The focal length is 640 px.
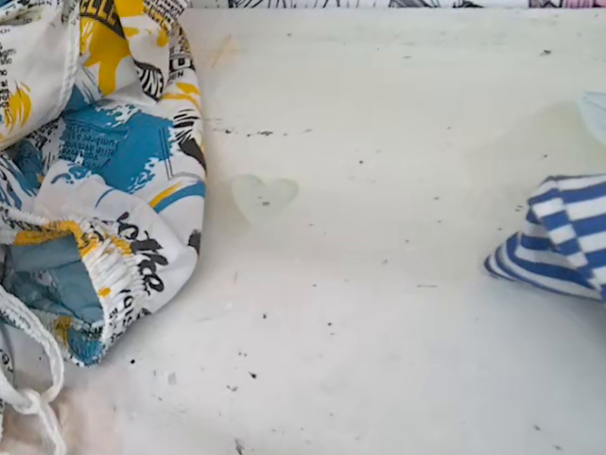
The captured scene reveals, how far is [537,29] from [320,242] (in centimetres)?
18.5

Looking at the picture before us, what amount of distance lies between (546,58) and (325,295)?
7.32 inches

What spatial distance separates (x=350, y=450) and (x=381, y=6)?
1.041ft

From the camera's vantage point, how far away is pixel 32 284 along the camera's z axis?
262 mm

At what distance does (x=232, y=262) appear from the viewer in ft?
1.027

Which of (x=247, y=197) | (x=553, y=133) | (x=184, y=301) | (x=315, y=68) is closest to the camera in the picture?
(x=184, y=301)

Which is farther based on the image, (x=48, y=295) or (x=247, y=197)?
(x=247, y=197)

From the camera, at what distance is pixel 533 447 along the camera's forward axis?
259mm

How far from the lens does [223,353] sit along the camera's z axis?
10.99 inches

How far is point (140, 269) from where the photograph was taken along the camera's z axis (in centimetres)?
26.6

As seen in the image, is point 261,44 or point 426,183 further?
point 261,44

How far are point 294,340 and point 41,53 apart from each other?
19.4cm

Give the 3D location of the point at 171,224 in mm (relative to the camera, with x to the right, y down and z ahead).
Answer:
(-58, -1, 290)

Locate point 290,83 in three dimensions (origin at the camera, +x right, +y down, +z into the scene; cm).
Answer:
(-1.0, -7.9, 40.6)

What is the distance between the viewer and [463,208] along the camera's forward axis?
334 mm

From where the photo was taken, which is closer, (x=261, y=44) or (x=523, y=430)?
(x=523, y=430)

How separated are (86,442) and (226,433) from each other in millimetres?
56

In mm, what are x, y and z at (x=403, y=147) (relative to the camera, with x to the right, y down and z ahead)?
(44, -37, 363)

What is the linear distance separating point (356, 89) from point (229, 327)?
6.60 inches

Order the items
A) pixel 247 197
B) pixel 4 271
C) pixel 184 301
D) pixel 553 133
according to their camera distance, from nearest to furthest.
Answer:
pixel 4 271 → pixel 184 301 → pixel 247 197 → pixel 553 133

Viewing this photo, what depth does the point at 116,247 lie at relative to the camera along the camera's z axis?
0.851 feet

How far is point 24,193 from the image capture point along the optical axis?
303mm

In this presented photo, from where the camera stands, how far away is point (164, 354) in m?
0.278
